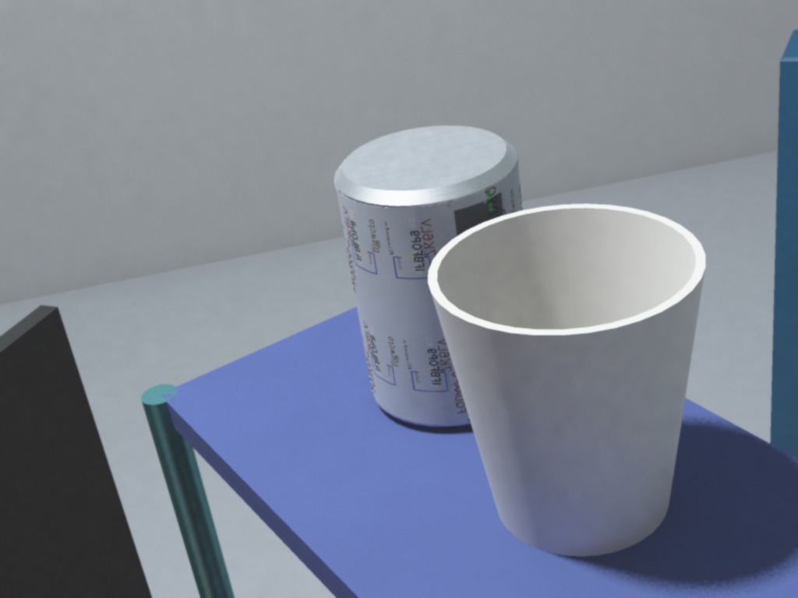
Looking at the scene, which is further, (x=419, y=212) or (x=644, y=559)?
(x=419, y=212)

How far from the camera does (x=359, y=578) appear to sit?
408 millimetres

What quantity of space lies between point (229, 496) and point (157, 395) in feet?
8.133

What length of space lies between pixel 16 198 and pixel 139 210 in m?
0.414

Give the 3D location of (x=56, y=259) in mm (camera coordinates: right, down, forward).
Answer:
(-1223, -141, 4070)

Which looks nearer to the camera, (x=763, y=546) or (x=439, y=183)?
(x=763, y=546)

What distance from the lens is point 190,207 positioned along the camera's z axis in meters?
4.064

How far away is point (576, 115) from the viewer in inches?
163.36

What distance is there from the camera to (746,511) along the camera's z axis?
0.411m

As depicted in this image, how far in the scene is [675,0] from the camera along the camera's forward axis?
157.88 inches

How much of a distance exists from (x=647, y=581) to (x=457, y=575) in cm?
6.6

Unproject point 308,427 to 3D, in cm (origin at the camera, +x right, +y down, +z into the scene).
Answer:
(-3.9, 5.6, 49.5)

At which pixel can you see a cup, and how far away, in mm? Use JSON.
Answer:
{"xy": [573, 390], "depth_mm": 356}

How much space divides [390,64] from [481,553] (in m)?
3.648

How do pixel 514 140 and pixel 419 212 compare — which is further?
pixel 514 140

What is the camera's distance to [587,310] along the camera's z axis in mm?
431

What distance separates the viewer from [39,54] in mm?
3731

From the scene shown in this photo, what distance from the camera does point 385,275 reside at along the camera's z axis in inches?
17.59
